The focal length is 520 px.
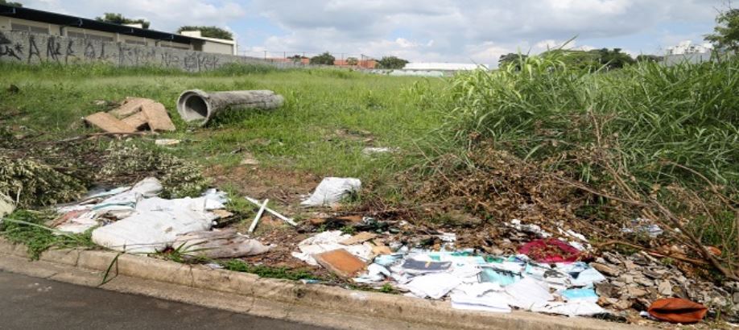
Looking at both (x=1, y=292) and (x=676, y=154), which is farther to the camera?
(x=676, y=154)

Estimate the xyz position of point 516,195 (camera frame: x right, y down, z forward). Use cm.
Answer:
(130, 27, 462)

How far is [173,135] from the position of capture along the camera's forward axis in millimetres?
9281

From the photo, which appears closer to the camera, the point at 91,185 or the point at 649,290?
the point at 649,290

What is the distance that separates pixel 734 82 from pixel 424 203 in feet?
11.7

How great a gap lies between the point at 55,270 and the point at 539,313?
3.63m

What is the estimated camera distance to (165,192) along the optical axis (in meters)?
5.77

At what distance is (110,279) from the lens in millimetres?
3885

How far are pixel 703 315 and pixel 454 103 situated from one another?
4842 mm

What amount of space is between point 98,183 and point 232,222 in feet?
6.95

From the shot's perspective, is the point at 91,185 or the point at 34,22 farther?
the point at 34,22

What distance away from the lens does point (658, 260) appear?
3963mm

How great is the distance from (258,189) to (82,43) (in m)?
17.3

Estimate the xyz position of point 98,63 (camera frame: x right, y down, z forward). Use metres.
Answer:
(-10.08, -3.79, 19.39)

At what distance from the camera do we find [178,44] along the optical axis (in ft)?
143

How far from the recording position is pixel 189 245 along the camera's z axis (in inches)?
162

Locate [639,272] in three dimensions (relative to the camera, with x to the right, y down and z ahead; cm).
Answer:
(195, 77, 375)

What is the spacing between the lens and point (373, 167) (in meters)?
6.56

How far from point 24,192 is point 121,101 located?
6.84 m

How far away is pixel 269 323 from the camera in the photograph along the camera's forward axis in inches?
129

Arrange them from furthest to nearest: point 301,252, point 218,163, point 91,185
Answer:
point 218,163, point 91,185, point 301,252

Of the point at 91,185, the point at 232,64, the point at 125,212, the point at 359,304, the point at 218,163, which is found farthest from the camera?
the point at 232,64

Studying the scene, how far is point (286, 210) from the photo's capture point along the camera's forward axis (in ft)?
17.7
